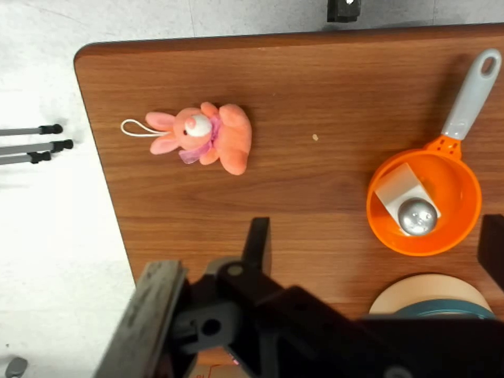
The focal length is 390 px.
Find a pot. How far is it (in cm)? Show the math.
Location: (428, 289)
Opposite edges: (379, 295), (483, 296)
Size in the image = √((483 − 379)² + (296 − 295)²) = 104 px
Physical size ≈ 9.6 cm
Distance = focal length × physical size / size in the image = 390 × 9.6 / 104 = 36.0 cm
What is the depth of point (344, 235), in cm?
35.2
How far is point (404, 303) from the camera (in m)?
0.338
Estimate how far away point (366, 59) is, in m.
0.281
